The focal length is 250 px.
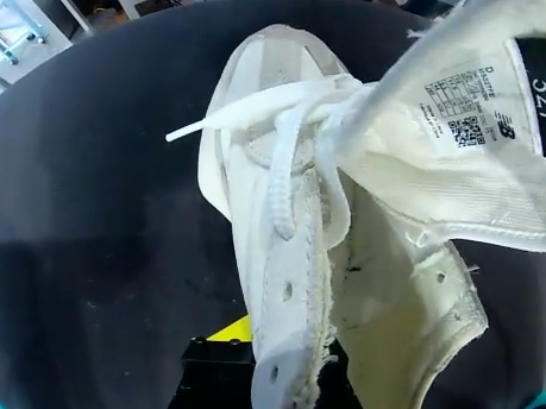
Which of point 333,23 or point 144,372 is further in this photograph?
point 333,23

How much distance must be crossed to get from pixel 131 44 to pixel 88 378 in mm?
391

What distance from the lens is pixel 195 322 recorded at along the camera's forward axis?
0.592 ft

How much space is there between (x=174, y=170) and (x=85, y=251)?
0.120 metres

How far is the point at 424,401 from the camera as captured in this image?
0.536 ft

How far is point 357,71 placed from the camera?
0.219 m

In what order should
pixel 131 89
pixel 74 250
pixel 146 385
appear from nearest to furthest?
pixel 146 385, pixel 74 250, pixel 131 89

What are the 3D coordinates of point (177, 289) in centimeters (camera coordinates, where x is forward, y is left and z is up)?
(18.5, 7.7, -6.8)

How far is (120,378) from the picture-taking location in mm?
168

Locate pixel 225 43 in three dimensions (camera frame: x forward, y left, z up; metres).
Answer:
(0.225, 0.049, 0.172)

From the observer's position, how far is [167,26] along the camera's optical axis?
0.232 m

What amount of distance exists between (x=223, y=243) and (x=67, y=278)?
17.5cm

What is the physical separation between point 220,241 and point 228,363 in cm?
13.1

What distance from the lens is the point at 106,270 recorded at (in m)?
0.186

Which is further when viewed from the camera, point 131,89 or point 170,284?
point 131,89

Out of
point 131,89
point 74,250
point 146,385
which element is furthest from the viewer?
point 131,89

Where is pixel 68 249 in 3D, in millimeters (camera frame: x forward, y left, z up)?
(188, 205, -42)

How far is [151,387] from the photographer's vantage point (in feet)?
0.551

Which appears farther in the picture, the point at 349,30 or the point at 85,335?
the point at 349,30

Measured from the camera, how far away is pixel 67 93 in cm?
21.9

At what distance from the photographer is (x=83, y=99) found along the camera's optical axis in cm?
21.6

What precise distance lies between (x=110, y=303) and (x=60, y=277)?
0.075 m

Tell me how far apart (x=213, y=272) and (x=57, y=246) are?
178 millimetres
